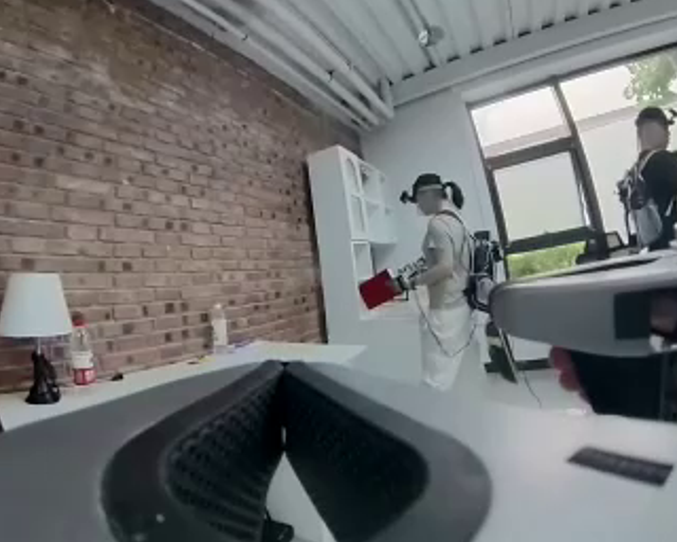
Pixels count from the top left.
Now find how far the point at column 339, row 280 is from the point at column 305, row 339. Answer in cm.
Estimated: 42.1 cm.
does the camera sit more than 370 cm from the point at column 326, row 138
nope
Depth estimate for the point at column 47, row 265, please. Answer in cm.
That's 75.5 cm.
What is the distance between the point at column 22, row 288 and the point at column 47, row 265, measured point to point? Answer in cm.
23.2 cm or so.
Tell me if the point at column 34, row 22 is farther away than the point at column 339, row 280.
nope
